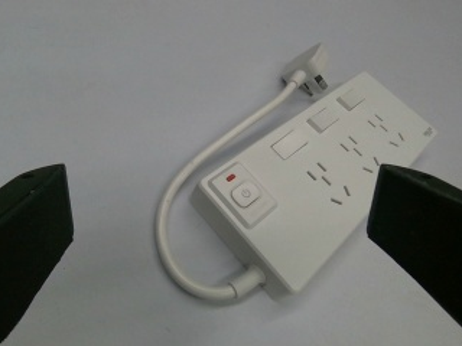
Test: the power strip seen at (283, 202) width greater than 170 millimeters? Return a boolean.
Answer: False
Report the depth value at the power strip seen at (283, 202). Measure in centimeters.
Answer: I'd estimate 19.7 centimeters.
